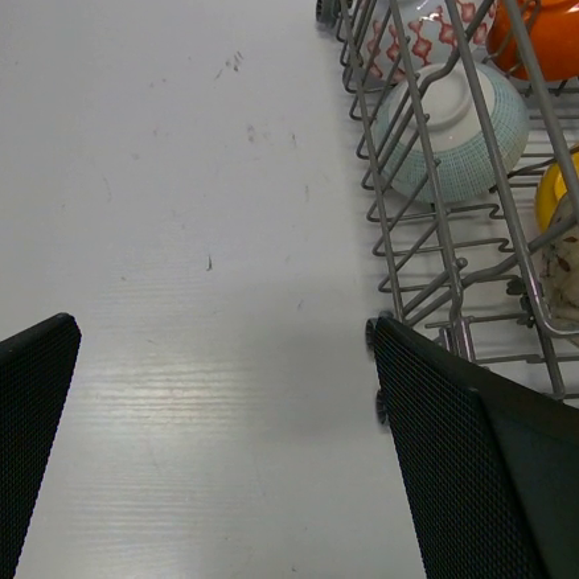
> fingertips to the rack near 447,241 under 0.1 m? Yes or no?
no
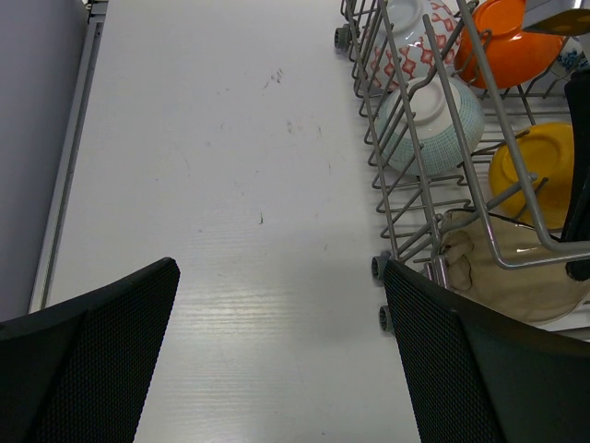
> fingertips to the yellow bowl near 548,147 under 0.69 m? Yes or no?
yes
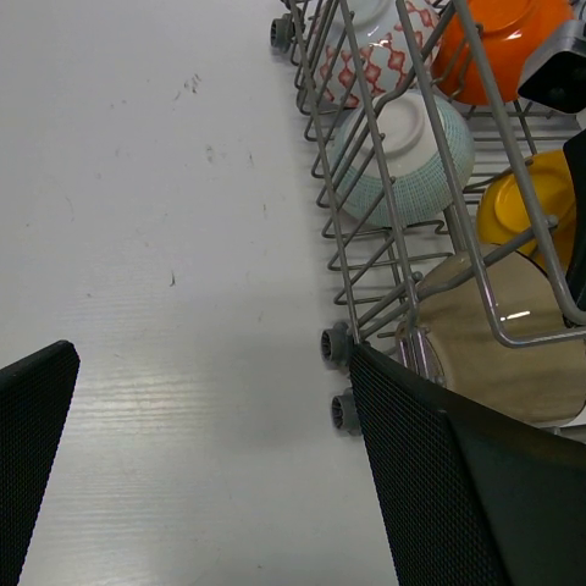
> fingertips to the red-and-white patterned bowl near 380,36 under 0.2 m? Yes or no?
no
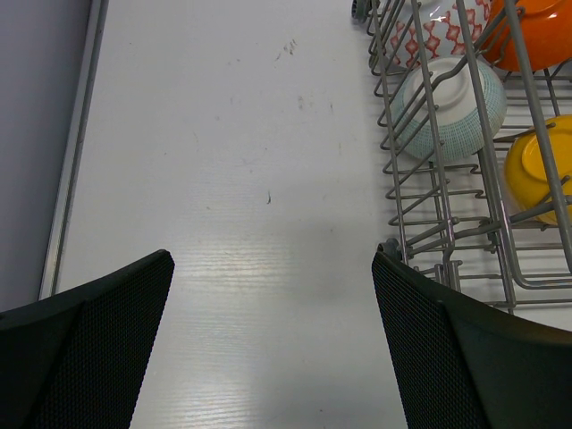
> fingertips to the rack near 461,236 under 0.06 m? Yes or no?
no
